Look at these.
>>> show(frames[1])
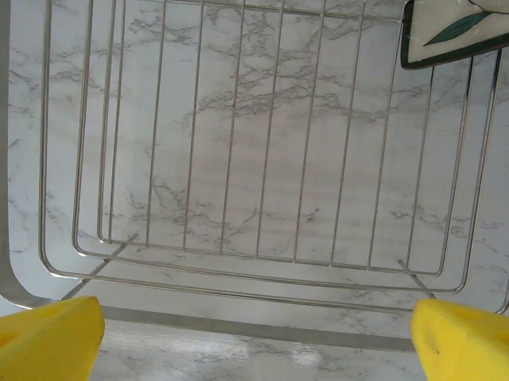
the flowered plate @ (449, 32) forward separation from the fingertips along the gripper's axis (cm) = 15.9
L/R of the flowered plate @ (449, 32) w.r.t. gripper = right
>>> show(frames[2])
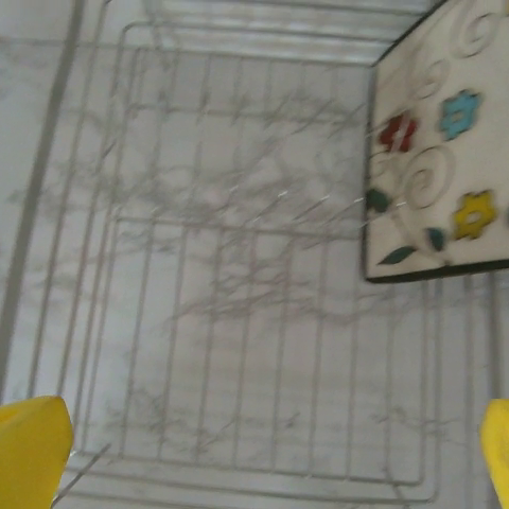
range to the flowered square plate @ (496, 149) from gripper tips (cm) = 23.8
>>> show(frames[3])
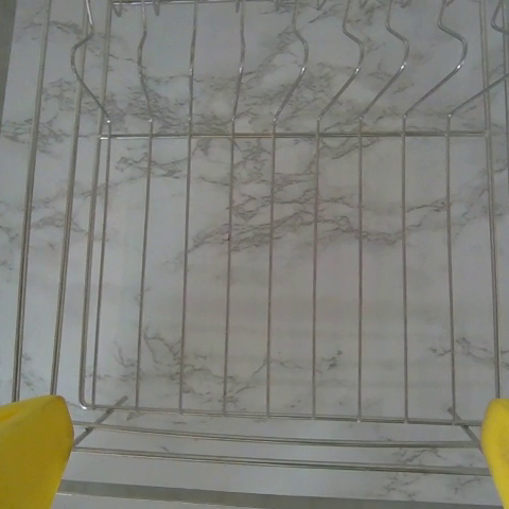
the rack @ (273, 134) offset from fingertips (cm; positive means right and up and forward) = (-0.3, +2.5, +26.2)
